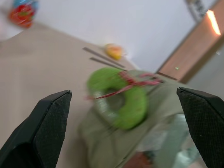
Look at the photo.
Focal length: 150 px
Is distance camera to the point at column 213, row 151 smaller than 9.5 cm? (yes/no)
yes
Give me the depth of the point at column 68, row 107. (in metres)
0.10 m
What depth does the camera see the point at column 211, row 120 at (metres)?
0.07 m
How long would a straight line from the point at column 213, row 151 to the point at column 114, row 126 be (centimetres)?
12 cm
